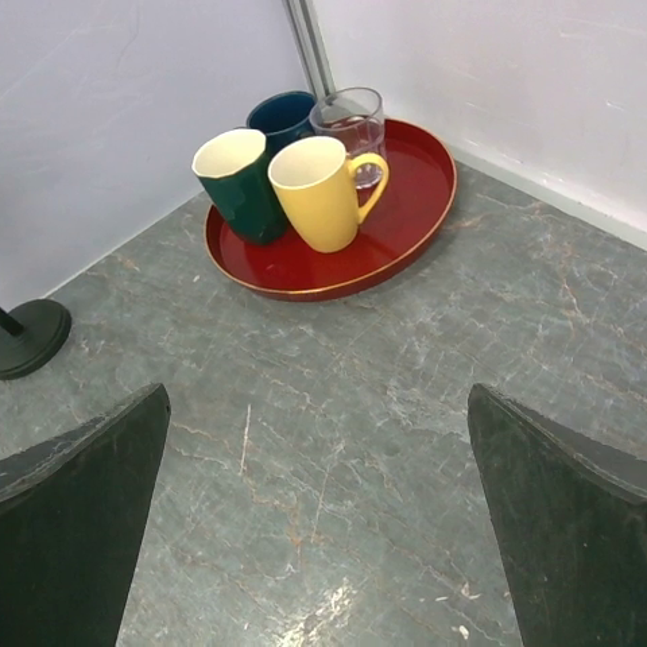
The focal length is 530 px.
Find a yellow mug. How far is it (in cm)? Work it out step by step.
Pixel: (310, 174)
Edge pixels: (275, 157), (367, 215)
Span in pixels = sqrt((367 - 275)^2 + (215 - 157)^2) = 109 px
Physical span: about 11.2 cm
Depth = focal length * physical span / span in pixels = 530 * 11.2 / 109 = 54.5 cm
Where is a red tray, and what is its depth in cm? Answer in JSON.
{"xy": [283, 270], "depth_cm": 58.7}
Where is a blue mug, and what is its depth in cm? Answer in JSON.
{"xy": [281, 115], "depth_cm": 65.4}
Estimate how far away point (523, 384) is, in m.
0.435
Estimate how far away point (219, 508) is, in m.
0.440
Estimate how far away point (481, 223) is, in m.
0.558
